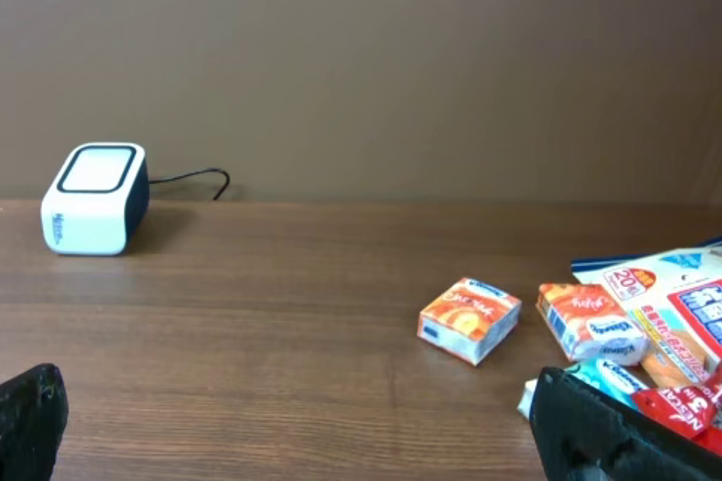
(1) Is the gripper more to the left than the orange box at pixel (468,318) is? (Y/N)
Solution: Y
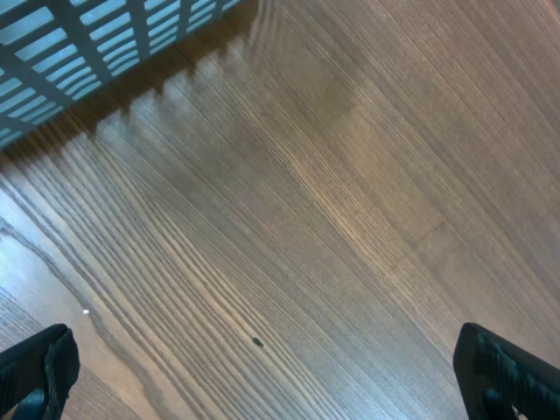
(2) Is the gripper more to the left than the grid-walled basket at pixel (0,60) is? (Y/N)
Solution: N
